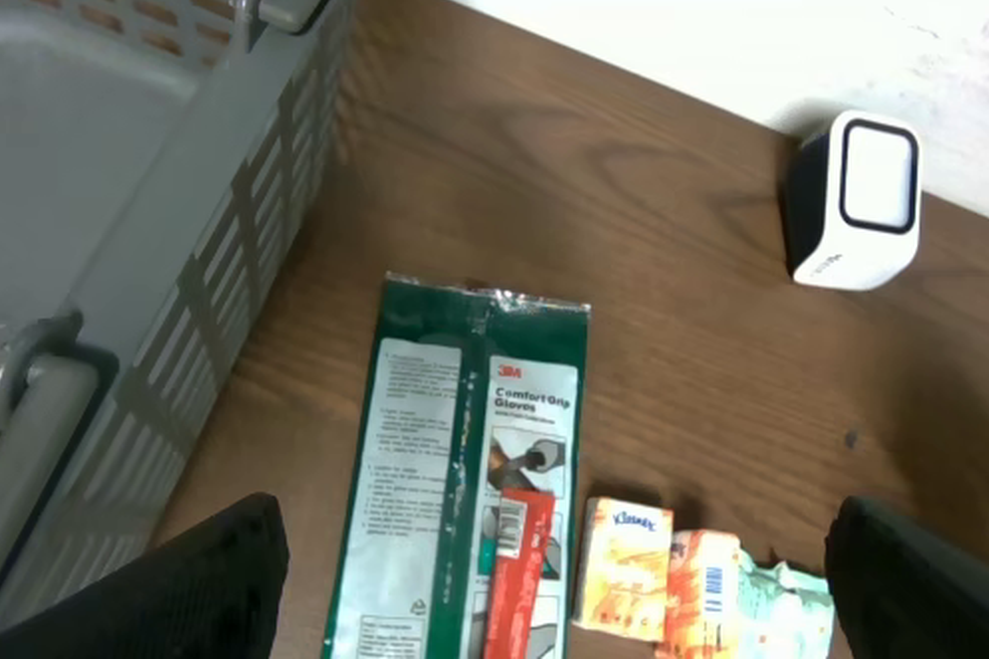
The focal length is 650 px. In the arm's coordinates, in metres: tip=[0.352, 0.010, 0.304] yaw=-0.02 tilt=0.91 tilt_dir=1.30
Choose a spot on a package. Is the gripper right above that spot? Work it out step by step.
Package: pixel (478, 357)
Where the gripper would land: (379, 565)
Offset right in the image ~ 0.048 m
Offset up in the image ~ 0.128 m
Image right, in the arm's axes = (cos(yaw), sin(yaw)) = (cos(-0.02), sin(-0.02)) = (1.000, -0.020)
Image up, in the arm's axes = (-sin(yaw), cos(yaw)) = (0.020, 1.000)
Move = offset right * image right + offset up * image up = 0.048 * (1.000, -0.020) + 0.128 * (0.020, 1.000) = (0.051, 0.127) m
New position = tip + move = (0.352, 0.010) + (0.051, 0.127) = (0.403, 0.137) m
Length of the move = sqrt(0.051**2 + 0.127**2) = 0.137 m
Lined up (within 0.02 m)? 0.137 >= 0.02, so no
